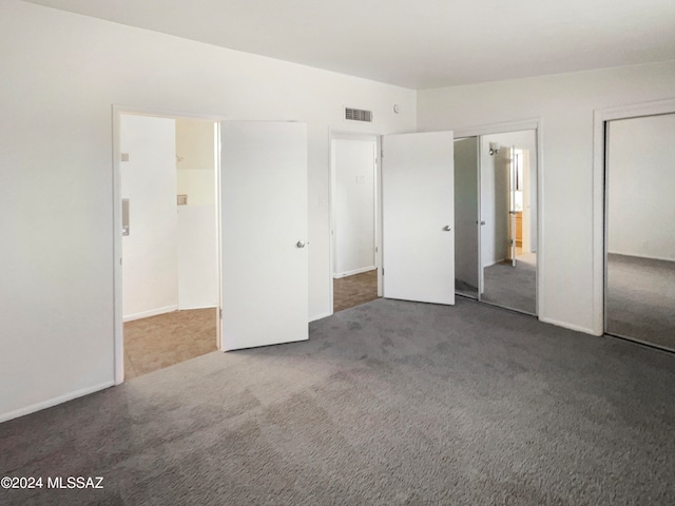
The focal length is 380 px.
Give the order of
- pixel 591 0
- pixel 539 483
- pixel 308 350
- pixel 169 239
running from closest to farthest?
pixel 539 483 < pixel 591 0 < pixel 308 350 < pixel 169 239

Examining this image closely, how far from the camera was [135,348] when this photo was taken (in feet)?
11.2

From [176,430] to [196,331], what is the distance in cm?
176

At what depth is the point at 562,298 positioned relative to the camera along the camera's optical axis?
3.82m

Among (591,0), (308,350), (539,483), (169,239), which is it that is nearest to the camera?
(539,483)

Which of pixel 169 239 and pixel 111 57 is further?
pixel 169 239

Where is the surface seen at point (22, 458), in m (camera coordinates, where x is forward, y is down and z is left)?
(1.94, 1.06, 1.62)

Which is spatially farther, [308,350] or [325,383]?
[308,350]

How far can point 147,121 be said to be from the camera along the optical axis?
414 centimetres

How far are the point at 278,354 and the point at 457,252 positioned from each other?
2.76 meters

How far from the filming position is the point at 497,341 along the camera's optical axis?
3402 mm

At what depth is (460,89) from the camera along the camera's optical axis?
14.3 feet

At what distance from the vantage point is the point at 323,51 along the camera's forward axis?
331cm

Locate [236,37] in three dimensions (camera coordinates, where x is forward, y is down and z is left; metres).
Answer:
(2.97, -1.70, 0.80)

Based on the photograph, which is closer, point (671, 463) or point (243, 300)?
point (671, 463)

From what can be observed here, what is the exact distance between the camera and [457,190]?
4762mm

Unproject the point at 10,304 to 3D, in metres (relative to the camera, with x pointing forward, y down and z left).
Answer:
(2.33, 0.32, 2.03)

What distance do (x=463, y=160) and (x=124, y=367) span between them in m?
4.18

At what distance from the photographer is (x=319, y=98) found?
3893mm

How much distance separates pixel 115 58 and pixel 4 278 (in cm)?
164

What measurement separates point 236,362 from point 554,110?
381 cm

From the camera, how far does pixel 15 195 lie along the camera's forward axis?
7.57 ft

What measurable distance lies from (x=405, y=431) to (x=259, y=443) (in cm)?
80
